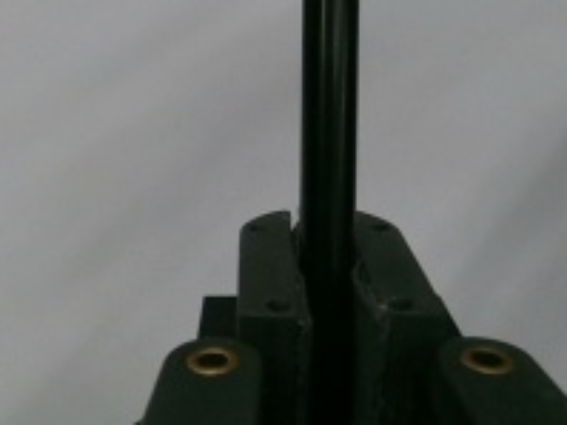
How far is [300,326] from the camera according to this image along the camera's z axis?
0.071m

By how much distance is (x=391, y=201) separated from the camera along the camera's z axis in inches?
8.75

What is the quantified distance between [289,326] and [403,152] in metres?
0.176

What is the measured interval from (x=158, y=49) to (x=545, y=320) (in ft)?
0.647

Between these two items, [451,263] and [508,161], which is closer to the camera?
[451,263]

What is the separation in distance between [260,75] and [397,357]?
213 mm

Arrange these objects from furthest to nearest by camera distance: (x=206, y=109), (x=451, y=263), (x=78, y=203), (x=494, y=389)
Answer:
(x=206, y=109) > (x=78, y=203) > (x=451, y=263) > (x=494, y=389)

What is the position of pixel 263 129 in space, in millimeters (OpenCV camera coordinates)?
(-8, -33, 248)

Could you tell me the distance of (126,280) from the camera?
20.4 cm

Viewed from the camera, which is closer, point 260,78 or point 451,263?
point 451,263

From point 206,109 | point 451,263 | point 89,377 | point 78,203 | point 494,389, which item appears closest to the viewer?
point 494,389

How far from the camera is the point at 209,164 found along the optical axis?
237 millimetres

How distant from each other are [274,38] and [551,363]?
0.181m

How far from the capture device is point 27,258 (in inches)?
8.29

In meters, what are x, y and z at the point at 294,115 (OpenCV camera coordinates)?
(0.004, -0.039, 0.252)

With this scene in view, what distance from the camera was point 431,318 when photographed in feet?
0.234

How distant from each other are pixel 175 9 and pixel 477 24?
0.142m

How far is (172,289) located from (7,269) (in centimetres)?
5.9

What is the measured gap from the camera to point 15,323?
0.636 ft

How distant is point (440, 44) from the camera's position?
27.8 centimetres

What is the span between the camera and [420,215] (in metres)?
0.218

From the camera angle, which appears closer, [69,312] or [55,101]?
[69,312]

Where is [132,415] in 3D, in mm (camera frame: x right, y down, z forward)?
(-44, 58, 175)
